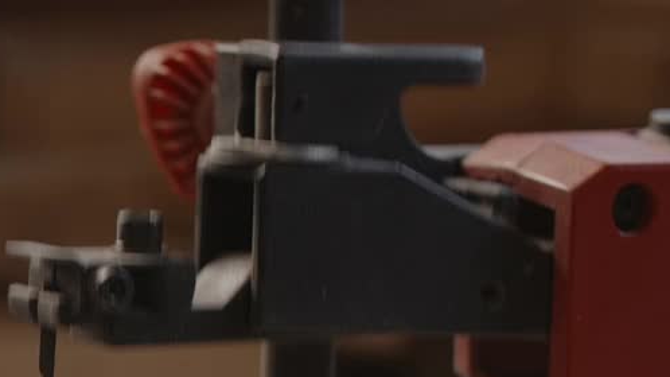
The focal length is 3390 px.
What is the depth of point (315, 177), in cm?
55.6
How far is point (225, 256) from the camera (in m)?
0.566
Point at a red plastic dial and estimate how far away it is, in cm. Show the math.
Pixel: (176, 105)
Opposite edges: (176, 43), (179, 194)
Span in the image = √((179 − 176)² + (194 − 43)²) = 151 px
Physical span ≈ 2.6 cm
Distance from the camera = focal length × physical span ÷ span in the image = 3390 × 2.6 ÷ 151 = 58.4 cm
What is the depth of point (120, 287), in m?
0.551
